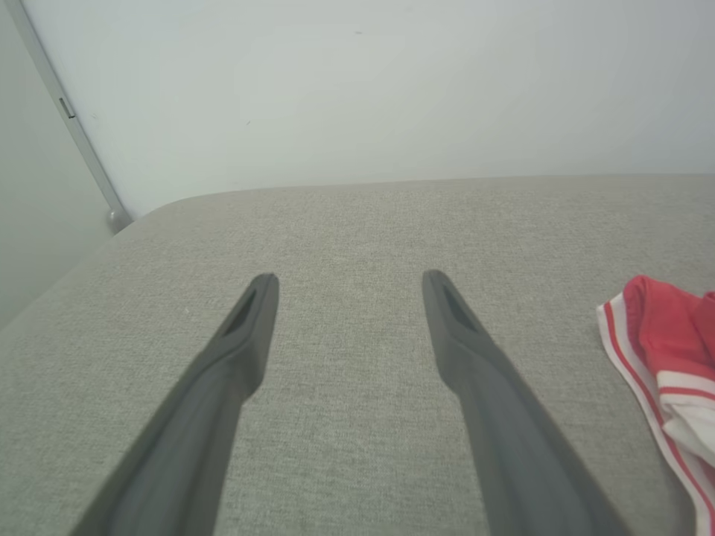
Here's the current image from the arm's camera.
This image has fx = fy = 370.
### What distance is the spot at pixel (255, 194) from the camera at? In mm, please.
about 488 millimeters

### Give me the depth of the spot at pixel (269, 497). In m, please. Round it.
about 0.18 meters

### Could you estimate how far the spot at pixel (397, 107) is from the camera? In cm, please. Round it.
about 59 centimeters

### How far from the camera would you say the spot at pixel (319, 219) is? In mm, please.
about 385 millimeters

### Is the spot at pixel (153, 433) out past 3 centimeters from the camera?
yes

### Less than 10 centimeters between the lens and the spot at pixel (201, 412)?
yes

